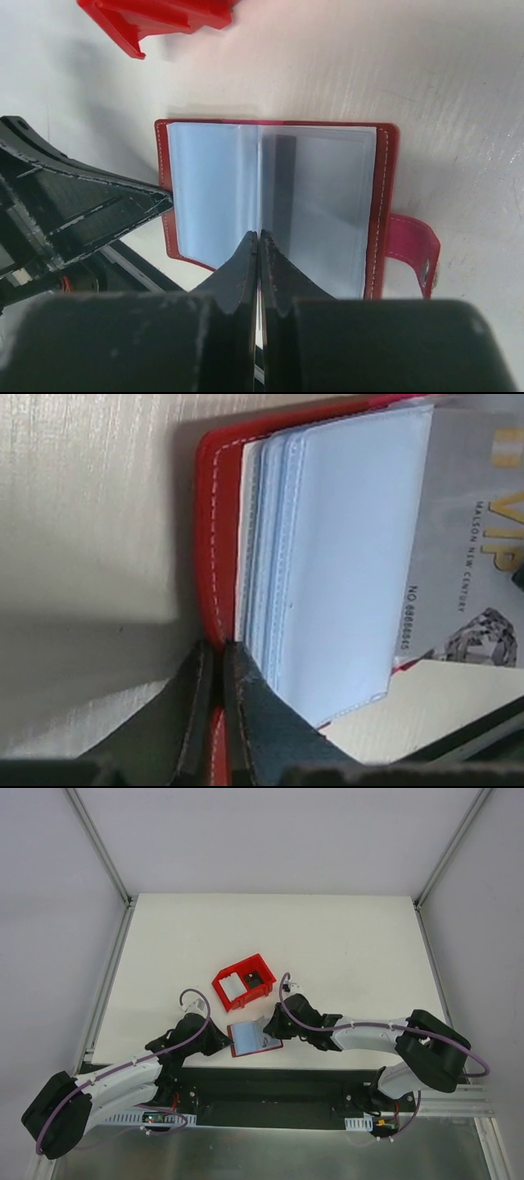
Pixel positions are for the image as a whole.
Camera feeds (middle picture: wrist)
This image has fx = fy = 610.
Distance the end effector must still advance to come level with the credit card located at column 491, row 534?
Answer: It's 43 millimetres.
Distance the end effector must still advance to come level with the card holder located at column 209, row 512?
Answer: It's 11 millimetres.
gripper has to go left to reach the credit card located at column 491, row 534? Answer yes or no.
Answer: No.
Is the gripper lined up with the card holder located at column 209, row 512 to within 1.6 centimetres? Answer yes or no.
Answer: No.
